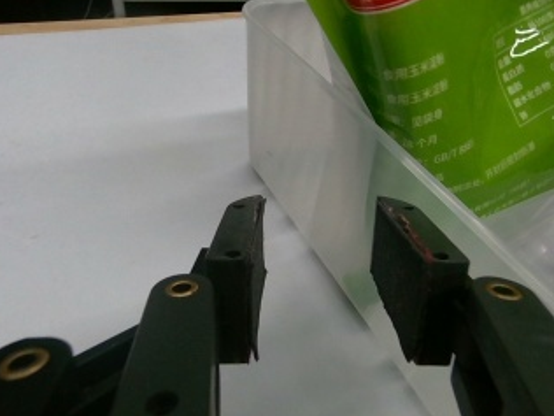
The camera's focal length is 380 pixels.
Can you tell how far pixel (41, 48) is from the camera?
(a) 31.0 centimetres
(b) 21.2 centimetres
a
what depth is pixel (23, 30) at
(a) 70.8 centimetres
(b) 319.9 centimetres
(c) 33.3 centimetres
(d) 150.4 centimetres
c
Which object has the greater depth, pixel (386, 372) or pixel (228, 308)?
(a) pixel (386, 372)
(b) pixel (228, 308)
a
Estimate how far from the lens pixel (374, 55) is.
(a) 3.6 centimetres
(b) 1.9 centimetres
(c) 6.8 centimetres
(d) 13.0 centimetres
d
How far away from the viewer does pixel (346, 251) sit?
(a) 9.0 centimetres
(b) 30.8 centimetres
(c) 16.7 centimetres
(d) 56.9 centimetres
c
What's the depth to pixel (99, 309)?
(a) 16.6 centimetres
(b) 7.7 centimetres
a
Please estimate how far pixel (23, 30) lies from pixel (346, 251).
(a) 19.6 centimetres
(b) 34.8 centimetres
b
